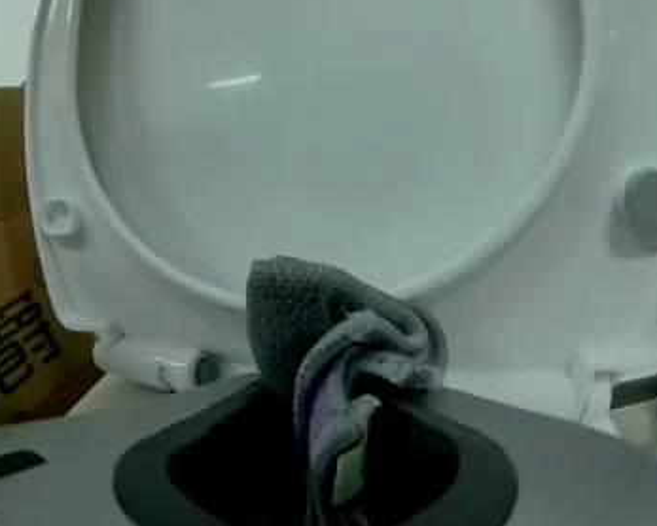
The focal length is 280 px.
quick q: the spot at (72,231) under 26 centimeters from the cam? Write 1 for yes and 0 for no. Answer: 1
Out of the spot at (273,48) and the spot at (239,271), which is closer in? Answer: the spot at (273,48)
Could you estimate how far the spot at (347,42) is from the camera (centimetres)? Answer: 9.8 centimeters
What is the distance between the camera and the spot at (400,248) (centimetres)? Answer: 12.5 centimeters
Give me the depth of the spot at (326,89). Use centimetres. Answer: 10.7 centimeters
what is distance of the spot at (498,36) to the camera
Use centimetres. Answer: 8.5 centimeters
